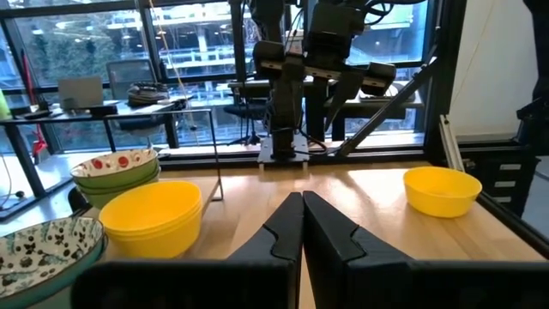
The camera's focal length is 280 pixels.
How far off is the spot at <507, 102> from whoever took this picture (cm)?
267.2
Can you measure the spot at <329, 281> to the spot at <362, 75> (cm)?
34.6
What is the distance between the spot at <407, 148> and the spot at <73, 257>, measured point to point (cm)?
68.3
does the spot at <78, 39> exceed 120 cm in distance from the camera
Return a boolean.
True
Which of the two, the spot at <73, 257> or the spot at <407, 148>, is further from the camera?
spot at <407, 148>
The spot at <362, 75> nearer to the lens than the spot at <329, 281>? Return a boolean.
False
